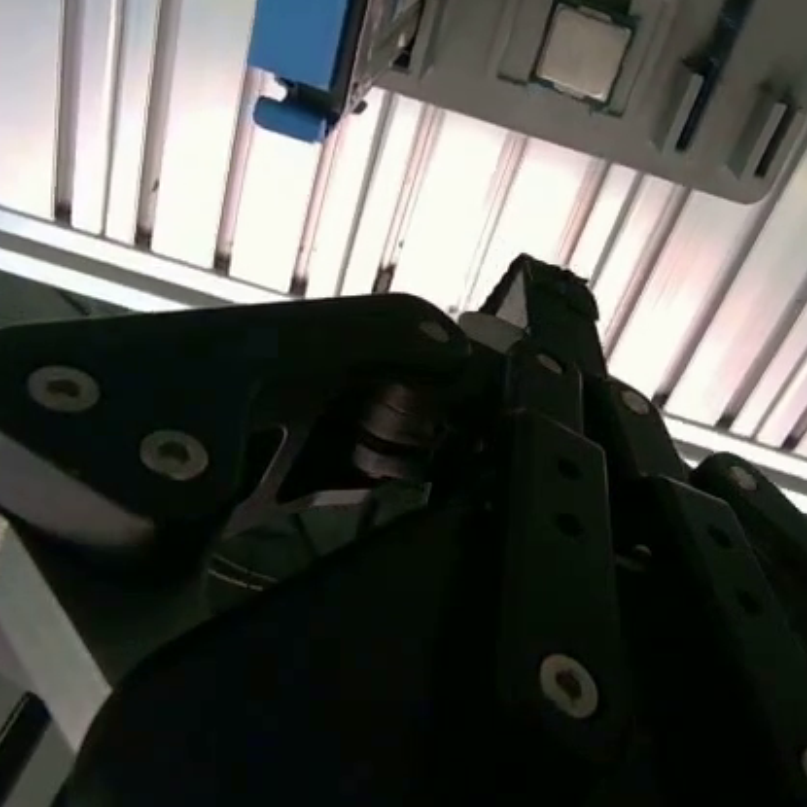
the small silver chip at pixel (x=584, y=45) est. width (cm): 3.2
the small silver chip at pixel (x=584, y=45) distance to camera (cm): 31.3
